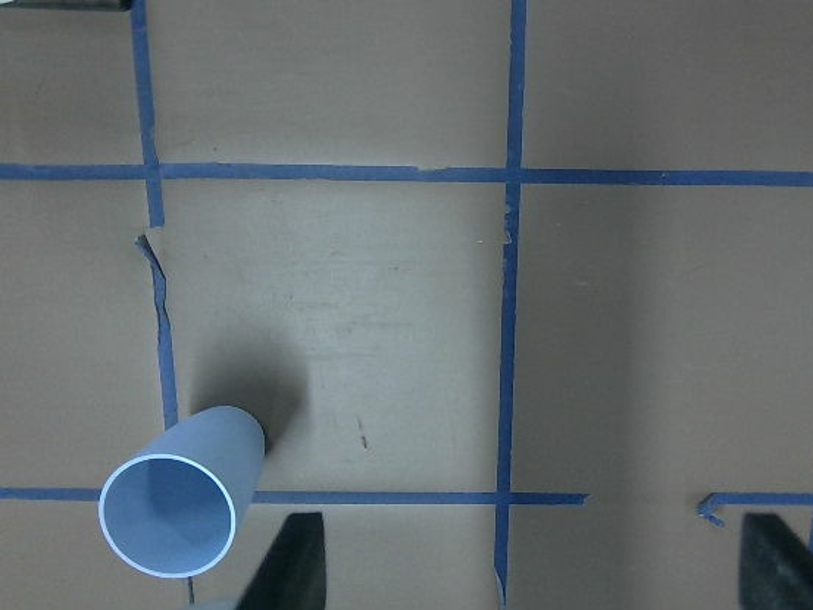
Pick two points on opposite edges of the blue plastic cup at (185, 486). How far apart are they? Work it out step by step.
True size ≈ 7.8 cm
Edges: (152, 443), (229, 543)
Apparent size = sqrt((229 - 152)^2 + (543 - 443)^2) = 126 px
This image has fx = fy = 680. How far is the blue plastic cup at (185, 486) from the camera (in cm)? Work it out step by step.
Distance = focal length * true size / apparent size = 680 * 7.8 / 126 = 42.1 cm
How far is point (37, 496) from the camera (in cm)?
50.6
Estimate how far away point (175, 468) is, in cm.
46.2
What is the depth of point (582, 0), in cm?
43.6
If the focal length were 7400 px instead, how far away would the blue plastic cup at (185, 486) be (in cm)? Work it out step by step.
Distance = focal length * true size / apparent size = 7400 * 7.8 / 126 = 458.1 cm
